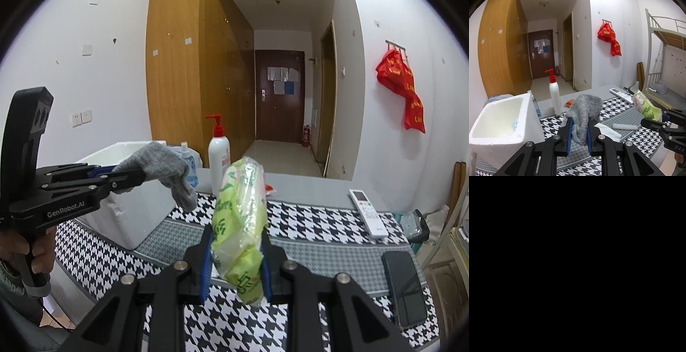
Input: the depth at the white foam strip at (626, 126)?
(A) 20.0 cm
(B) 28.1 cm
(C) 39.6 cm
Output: B
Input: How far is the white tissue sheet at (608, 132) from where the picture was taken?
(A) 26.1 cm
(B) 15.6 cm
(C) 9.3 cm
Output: A
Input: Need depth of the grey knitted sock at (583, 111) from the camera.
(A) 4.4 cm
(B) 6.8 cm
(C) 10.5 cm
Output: C
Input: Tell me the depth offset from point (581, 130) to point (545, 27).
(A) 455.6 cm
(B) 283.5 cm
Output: B
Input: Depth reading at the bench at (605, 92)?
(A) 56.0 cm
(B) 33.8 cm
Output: A
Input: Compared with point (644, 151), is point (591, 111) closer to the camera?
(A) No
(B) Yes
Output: B
